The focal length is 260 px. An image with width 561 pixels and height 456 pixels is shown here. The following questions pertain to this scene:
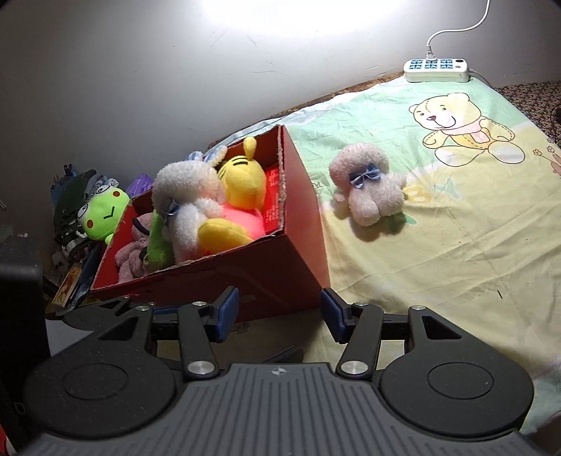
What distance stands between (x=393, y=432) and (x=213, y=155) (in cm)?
33.3

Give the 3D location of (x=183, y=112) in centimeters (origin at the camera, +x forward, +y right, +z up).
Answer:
(71.0, -29.8, 35.3)

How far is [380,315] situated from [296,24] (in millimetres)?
707

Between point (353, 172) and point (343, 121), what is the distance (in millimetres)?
257

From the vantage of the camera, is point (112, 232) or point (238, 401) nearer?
point (238, 401)

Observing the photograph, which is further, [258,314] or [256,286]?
[258,314]

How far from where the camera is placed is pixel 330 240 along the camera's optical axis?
343mm

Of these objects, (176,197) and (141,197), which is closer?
(176,197)

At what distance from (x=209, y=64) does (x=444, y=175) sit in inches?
25.20

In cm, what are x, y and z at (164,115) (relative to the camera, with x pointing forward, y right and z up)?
(71.1, -36.1, 35.2)

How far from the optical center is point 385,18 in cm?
48.5

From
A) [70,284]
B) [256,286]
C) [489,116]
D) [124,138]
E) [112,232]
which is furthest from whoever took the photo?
[124,138]

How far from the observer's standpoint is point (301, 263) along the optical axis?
8.84 inches

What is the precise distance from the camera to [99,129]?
2.352 feet

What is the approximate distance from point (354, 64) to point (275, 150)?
1.553ft

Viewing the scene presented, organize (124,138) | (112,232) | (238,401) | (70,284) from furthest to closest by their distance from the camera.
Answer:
1. (124,138)
2. (70,284)
3. (112,232)
4. (238,401)

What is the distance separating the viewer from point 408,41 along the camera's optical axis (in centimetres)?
52.5

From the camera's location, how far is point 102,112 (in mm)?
672

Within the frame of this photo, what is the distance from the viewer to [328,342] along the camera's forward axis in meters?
0.26

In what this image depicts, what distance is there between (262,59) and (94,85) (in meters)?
0.56

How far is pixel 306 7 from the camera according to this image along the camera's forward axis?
485 mm

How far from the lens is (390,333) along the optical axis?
0.09m

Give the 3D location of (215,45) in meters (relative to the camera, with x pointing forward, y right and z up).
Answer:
(0.564, -0.174, 0.489)
